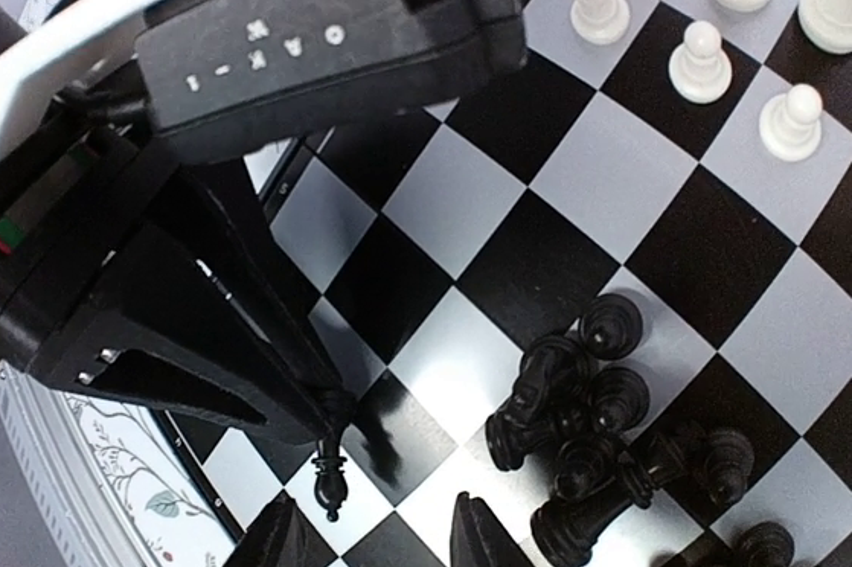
Prompt: Aligning with the chessboard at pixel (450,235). Lateral correction? Vertical correction?
A: 22 millimetres to the left; 33 millimetres up B: 22 millimetres to the right; 33 millimetres down C: 22 millimetres to the right; 33 millimetres up D: 22 millimetres to the left; 33 millimetres down
Response: C

Prompt: Determine whether the stray black pawn at pixel (610,328) is within 110 millimetres of the end-effector fingertips.
A: Yes B: No
Response: A

Prompt: Would the chessboard remain out ahead of the end effector after it moves 30 millimetres forward?
A: No B: Yes
Response: B

